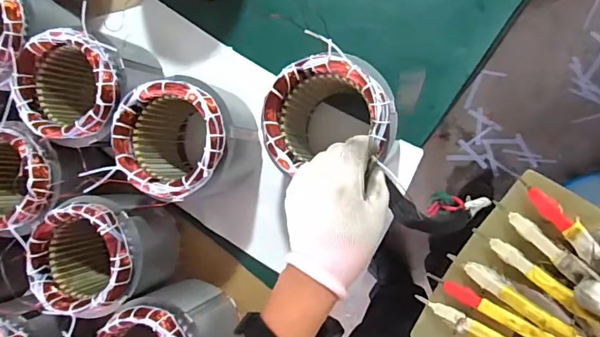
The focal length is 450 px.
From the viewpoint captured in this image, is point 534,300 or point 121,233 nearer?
point 534,300

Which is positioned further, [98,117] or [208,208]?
[208,208]

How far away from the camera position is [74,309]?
571mm

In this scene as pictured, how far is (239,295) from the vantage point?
685 mm

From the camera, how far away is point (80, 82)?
0.657m

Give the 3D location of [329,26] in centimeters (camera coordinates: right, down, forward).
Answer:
(4.4, -21.4, 67.5)

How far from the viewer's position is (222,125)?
0.541 metres

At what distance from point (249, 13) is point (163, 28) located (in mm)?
139

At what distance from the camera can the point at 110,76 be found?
571 millimetres

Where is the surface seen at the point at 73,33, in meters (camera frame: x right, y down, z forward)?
(-0.281, -0.169, 0.562)

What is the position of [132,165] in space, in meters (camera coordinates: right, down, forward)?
(-0.208, -0.004, 0.563)

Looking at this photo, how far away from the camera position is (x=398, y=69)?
64.9cm

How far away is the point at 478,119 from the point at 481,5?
2.558ft

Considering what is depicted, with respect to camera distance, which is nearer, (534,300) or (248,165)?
(534,300)

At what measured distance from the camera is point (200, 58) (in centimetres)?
69.6

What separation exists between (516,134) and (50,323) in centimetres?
124.6

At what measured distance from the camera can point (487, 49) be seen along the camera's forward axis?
60.1 centimetres

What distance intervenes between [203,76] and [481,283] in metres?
0.500

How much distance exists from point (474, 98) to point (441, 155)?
19.7 centimetres

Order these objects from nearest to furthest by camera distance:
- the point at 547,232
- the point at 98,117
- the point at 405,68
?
the point at 547,232
the point at 98,117
the point at 405,68

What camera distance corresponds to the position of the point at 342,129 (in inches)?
26.02

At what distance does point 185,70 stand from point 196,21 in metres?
0.079

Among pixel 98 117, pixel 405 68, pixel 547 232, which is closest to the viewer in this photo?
pixel 547 232
